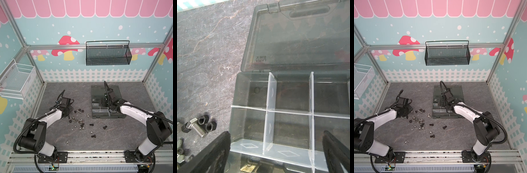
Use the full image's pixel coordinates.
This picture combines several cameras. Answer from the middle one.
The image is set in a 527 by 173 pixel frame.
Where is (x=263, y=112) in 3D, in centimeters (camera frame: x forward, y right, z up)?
(22.3, 0.1, -5.5)

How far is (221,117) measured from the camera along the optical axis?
0.867ft

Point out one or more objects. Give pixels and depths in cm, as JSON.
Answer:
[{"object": "lid", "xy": [327, 37], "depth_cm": 20.2}, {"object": "containers", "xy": [291, 96], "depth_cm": 20.7}]

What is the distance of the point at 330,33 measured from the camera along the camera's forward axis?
0.201 m

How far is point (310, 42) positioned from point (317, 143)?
0.202 meters

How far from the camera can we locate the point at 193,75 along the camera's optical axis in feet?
1.089

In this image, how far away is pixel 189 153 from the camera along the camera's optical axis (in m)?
0.279

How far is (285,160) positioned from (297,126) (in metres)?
0.068

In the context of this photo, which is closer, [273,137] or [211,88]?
[273,137]

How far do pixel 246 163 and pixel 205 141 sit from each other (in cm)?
12.3

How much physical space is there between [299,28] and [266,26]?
0.090 meters

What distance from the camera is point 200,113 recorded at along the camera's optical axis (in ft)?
0.958

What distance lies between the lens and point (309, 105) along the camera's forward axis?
7.43 inches

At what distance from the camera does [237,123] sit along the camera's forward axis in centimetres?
21.5

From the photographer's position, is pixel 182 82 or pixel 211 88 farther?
pixel 182 82

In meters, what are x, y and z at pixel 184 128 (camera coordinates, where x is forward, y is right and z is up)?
(0.274, -0.192, -0.097)

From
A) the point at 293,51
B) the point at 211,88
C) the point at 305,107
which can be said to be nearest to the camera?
the point at 305,107

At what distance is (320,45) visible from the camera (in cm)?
20.4
